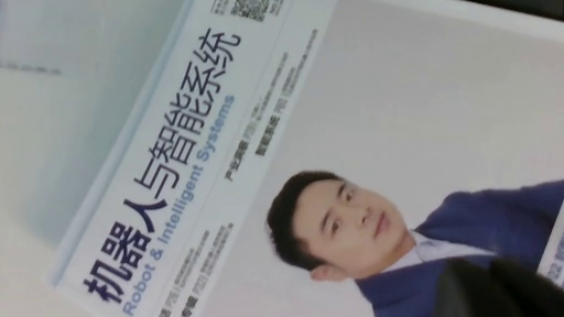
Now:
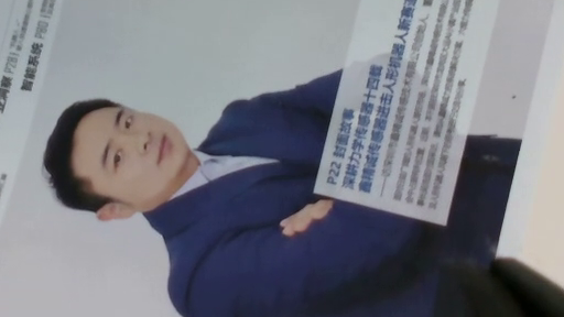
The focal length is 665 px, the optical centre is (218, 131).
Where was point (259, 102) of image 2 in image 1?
[482, 197]
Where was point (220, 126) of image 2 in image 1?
[440, 212]
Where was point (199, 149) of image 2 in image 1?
[417, 230]
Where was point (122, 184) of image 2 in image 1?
[337, 250]
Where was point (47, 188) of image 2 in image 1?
[268, 242]
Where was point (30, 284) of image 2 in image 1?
out of view
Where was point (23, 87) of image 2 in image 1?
[257, 152]
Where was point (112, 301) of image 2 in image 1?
out of view
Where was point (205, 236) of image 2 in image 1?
[413, 312]
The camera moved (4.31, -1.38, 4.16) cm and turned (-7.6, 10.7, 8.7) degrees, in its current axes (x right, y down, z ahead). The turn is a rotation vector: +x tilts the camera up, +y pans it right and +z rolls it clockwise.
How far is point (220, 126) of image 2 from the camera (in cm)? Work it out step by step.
Same point in image 1: (440, 212)
Lens distortion: small
With the camera's turn undone = (440, 212) rotated by (7.6, -10.7, -8.7) degrees = (311, 98)
Shift in x = 311 - 220 = 91 px
Pixels from centre = 311 - 218 = 93 px
Depth = (focal length × move right - pixels from centre × move ahead) / shift = (665 × 4.31 - 93 × 4.16) / 91 = (2866.15 - 386.88) / 91 = 2479.27 / 91 = 27.2 cm
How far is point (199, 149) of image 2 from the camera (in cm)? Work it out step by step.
Same point in image 1: (417, 230)
Lens distortion: small
With the camera's turn undone = (417, 230) rotated by (7.6, -10.7, -8.7) degrees = (292, 119)
Shift in x = 292 - 199 = 93 px
Pixels from centre = 292 - 218 = 74 px
Depth = (focal length × move right - pixels from centre × move ahead) / shift = (665 × 4.31 - 74 × 4.16) / 93 = (2866.15 - 307.84) / 93 = 2558.31 / 93 = 27.5 cm
